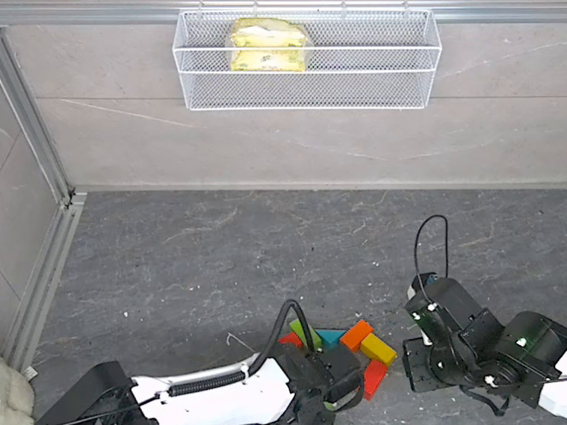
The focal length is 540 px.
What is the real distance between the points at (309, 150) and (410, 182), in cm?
25.6
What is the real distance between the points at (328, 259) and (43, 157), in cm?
64.9
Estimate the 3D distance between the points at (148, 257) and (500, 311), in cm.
70.4
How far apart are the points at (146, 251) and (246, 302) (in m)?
0.247
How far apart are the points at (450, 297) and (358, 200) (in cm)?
64.3
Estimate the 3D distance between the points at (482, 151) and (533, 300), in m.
0.345
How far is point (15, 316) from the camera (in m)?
1.085
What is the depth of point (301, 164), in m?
1.215
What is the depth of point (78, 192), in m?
1.264
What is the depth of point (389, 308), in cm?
103.7
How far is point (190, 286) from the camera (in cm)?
106.7
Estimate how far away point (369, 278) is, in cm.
108.1
